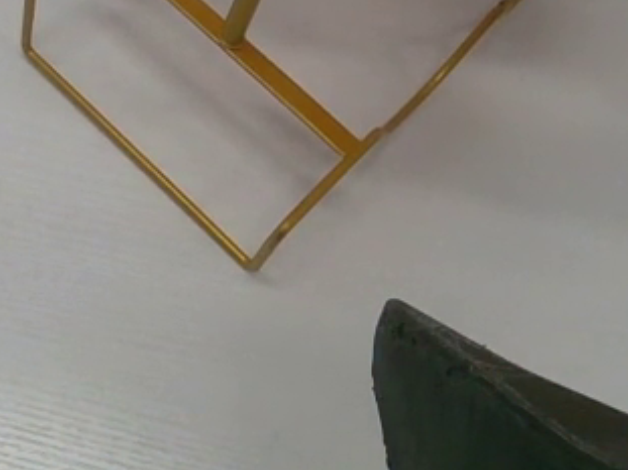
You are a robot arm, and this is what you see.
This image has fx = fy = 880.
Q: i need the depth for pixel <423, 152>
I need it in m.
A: 0.443 meters
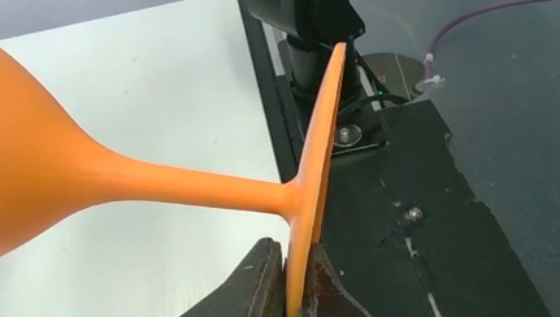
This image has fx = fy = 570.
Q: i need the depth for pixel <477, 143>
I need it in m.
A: 0.476 meters
